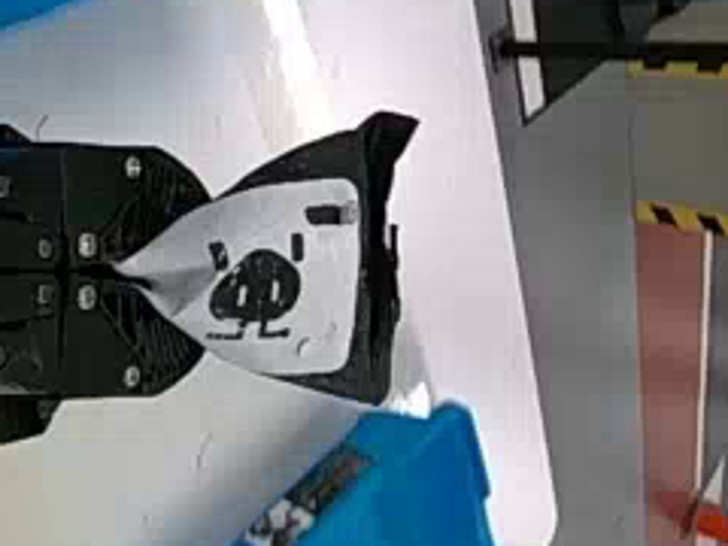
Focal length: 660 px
what's the real distance the spot at pixel 450,95 to the spot at pixel 505,423
In inches, please. A rough figure will do.

approximately 13 inches

camera-to-spot at pixel 450,95 minus camera-to-spot at pixel 4,350 (inches)? A rough figure will do.

approximately 13 inches

Please compare the spot at pixel 726,189 and the spot at pixel 505,423 and say which is nearer to the camera.

the spot at pixel 505,423

So how far is the spot at pixel 483,347 from the spot at pixel 577,414 (inches)? A rough figure will do.

approximately 89 inches

How far off is the spot at pixel 4,350 from the spot at pixel 459,225 (inches)? A rough figure will do.

approximately 16 inches

Figure out whether the spot at pixel 577,414 or the spot at pixel 459,225 is nearer the camera.

the spot at pixel 459,225

distance camera the spot at pixel 483,347
In inches, please. A rough figure will do.

approximately 23 inches

